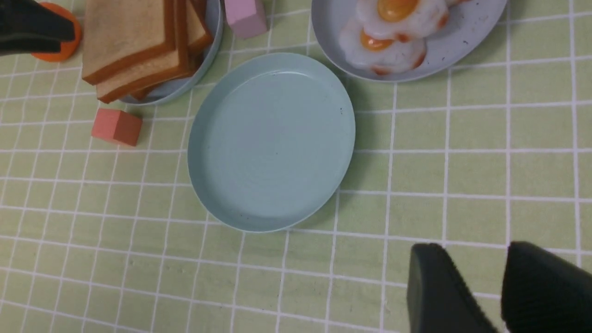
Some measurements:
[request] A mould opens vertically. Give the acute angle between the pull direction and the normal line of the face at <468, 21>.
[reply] 3°
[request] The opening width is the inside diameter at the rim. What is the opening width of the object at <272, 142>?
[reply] 17.4 cm
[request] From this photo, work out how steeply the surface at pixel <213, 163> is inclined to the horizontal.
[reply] 6°
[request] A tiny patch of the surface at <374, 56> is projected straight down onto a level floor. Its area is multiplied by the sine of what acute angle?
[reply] 88°
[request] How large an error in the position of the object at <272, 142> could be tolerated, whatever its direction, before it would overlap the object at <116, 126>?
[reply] 8.5 cm
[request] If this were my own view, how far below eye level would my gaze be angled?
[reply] 63°
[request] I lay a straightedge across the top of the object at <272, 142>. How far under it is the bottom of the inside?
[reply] 1.5 cm
